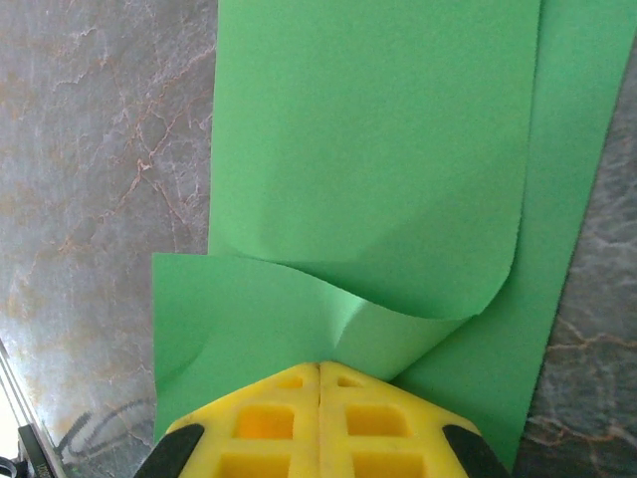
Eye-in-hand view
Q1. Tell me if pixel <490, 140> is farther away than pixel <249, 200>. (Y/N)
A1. N

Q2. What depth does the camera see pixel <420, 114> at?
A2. 74 millimeters

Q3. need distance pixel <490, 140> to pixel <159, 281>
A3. 122 millimeters

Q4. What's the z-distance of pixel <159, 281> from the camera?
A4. 143 millimeters

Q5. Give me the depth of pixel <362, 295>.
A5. 85 millimeters

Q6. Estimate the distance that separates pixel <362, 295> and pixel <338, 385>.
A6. 19 millimeters

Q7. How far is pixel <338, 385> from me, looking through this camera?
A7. 79 millimeters

